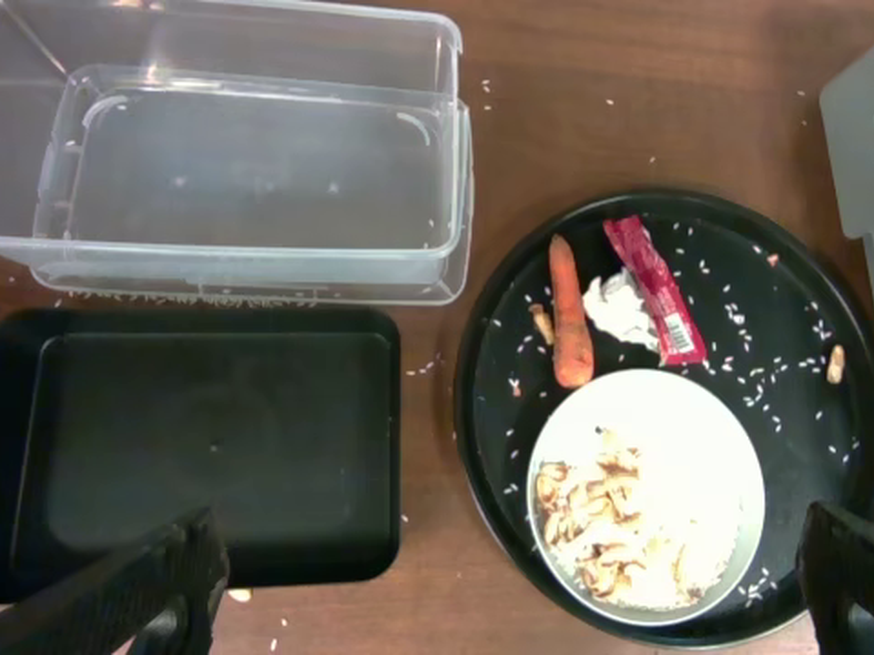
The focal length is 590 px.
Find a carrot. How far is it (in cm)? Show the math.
Position in the image: (574, 342)
Opposite edges: (568, 245), (574, 385)
Size in pixels = √((574 − 568)² + (385 − 245)²) = 140 px
True size ≈ 11.6 cm
Distance = focal length × true size / size in pixels = 590 × 11.6 / 140 = 48.9 cm
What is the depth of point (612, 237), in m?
0.498
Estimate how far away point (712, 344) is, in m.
0.501
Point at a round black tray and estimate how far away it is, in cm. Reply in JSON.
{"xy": [825, 455], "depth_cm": 49.3}
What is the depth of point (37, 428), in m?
0.412
